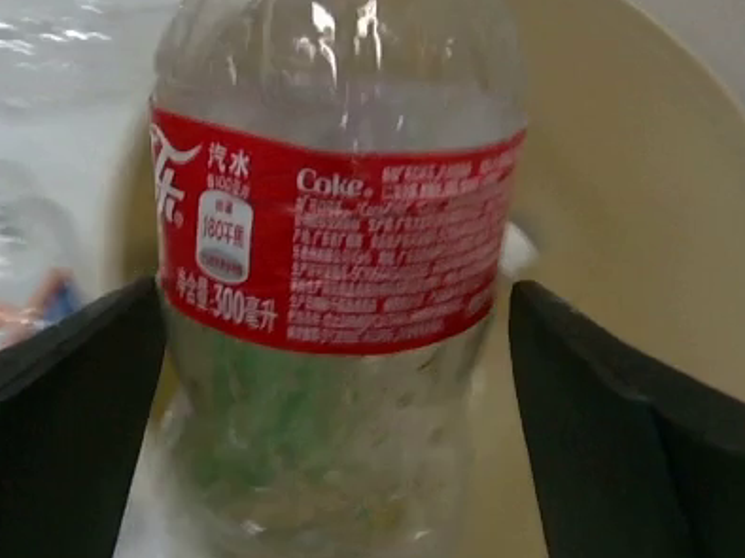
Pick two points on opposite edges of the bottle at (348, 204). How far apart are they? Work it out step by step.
Physical size: about 6.1 cm
Endpoints: (157, 204), (507, 204)
Apparent size = 507 - 157 = 350 px
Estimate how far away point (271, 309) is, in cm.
12.3
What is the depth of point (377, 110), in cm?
11.4
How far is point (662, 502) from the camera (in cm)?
7.3
